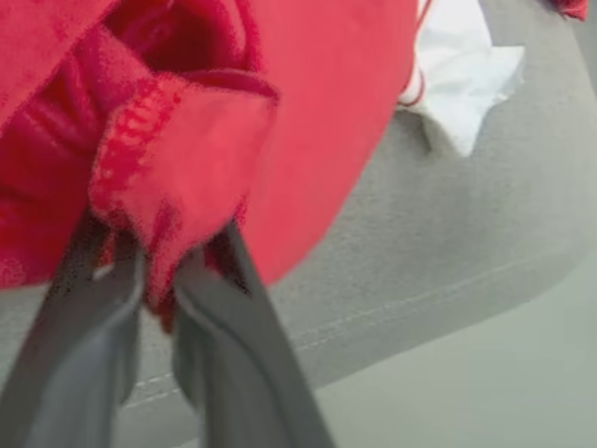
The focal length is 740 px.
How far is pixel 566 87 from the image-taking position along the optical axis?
595 mm

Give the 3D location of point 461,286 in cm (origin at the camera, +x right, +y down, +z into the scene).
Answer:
(7.9, 3.0, 39.6)

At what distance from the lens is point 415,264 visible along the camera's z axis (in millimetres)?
359

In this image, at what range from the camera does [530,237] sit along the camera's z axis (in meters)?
0.479

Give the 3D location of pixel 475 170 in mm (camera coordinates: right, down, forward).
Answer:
(93, -31, 424)

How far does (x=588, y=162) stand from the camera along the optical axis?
2.000 ft

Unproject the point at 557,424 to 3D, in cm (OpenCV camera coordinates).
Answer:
(39.5, 31.0, 129.3)

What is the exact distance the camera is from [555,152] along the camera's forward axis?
1.789ft

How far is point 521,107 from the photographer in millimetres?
500

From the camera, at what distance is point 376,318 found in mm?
324

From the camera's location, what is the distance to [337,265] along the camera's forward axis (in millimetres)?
304

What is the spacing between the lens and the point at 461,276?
397 mm
